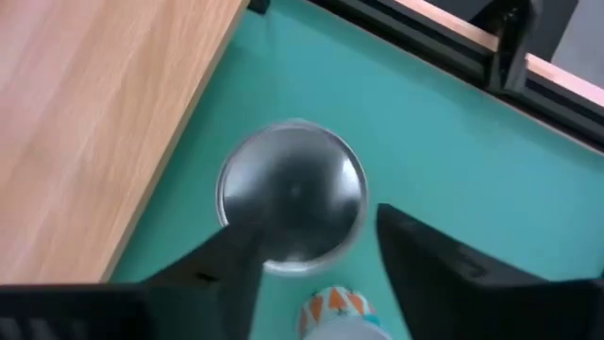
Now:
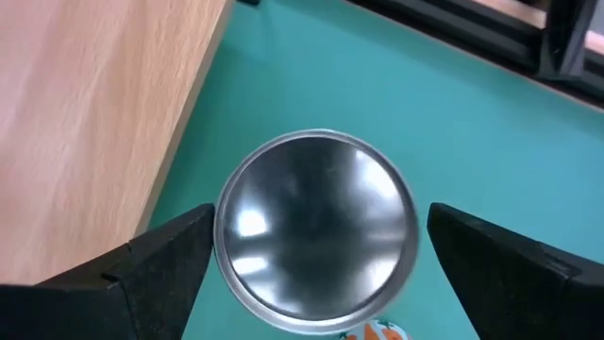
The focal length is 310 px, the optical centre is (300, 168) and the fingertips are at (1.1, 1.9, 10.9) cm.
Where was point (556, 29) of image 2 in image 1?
[505, 53]
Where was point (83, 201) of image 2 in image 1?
[107, 158]
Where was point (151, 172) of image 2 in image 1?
[163, 141]
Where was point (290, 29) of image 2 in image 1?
[289, 36]
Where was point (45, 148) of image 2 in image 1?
[80, 114]
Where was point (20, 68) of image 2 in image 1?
[67, 49]
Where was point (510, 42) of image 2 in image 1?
[469, 61]
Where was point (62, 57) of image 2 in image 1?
[102, 41]
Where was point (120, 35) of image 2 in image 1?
[151, 27]
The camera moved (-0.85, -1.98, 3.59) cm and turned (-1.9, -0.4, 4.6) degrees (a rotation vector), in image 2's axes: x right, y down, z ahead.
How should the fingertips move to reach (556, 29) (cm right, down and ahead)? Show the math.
Same point in image 1: (505, 53)
Lens distortion: small
Without the rotation = (505, 53) rotated by (1.9, 0.4, -4.6) degrees = (501, 24)
Parallax in x = 501 - 556 = -55 px
Pixels from centre = 501 - 300 = 201 px
Depth = (focal length × move right - pixels from centre × move ahead) / parallax = (310 × (-0.85) - 201 × 3.59) / (-55) = (-263.5 - 721.59) / (-55) = -985.09 / (-55) = 17.9 cm
Right of the camera ≈ 15.0 cm
Down from the camera ≈ -8.1 cm
Offset = (right, down, depth) - fingertips = (15.0, -8.1, 17.9) - (1.1, 1.9, 10.9) = (13.9, -10.0, 7.0) cm
Would the fingertips close on that exact spot? no
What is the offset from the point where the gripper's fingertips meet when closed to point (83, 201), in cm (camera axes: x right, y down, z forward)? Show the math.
Same point in image 1: (107, 158)
Lens distortion: small
Without the rotation = (107, 158) rotated by (1.9, 0.4, -4.6) degrees = (109, 163)
Parallax in y = 163 - 201 = -38 px
Pixels from centre = 163 - 168 = -5 px
Depth = (focal length × move down - pixels from centre × move ahead) / parallax = (310 × (-1.98) - (-5) × 3.59) / (-38) = (-613.8 - (-17.95)) / (-38) = -595.85 / (-38) = 15.7 cm
Right of the camera = (x - centre x) × depth / focal length = (83 - 300) × 15.7 / 310 = -11.0 cm
Down from the camera = (y - centre y) × depth / focal length = (201 - 168) × 15.7 / 310 = 1.7 cm
Offset = (right, down, depth) - fingertips = (-11.0, 1.7, 15.7) - (1.1, 1.9, 10.9) = (-12.1, -0.2, 4.8) cm
Would the fingertips close on that exact spot? no
